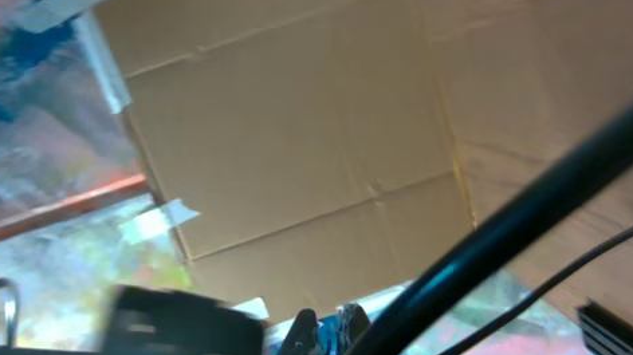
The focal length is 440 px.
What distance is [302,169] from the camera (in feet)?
2.873

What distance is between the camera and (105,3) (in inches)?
31.71

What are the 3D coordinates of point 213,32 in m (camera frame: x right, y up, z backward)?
(-0.193, 0.273, -0.822)

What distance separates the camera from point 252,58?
0.833 meters

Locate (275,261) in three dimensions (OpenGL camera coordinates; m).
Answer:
(-0.085, -0.176, -0.909)

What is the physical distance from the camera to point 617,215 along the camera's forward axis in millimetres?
447

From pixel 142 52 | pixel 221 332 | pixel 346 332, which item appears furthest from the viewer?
pixel 142 52

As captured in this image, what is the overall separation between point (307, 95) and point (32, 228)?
619 millimetres

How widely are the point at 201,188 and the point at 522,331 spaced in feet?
2.573

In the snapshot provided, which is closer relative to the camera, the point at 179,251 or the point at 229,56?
the point at 229,56

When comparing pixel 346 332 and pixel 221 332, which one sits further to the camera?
pixel 221 332

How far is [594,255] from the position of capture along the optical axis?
509 millimetres

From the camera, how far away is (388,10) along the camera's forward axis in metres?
0.831

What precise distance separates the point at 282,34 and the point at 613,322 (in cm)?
69.0

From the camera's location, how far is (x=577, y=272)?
56.5 centimetres

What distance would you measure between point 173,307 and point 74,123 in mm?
797

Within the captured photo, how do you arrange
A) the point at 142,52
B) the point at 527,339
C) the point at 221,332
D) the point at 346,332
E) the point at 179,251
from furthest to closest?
1. the point at 527,339
2. the point at 179,251
3. the point at 142,52
4. the point at 221,332
5. the point at 346,332

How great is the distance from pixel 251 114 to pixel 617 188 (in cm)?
61.5

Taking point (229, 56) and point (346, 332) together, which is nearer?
point (346, 332)

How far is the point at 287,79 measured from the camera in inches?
33.18

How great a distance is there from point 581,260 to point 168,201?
717 mm

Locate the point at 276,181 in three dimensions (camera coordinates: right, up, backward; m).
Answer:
(-0.079, -0.008, -0.878)

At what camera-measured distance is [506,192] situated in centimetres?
70.6
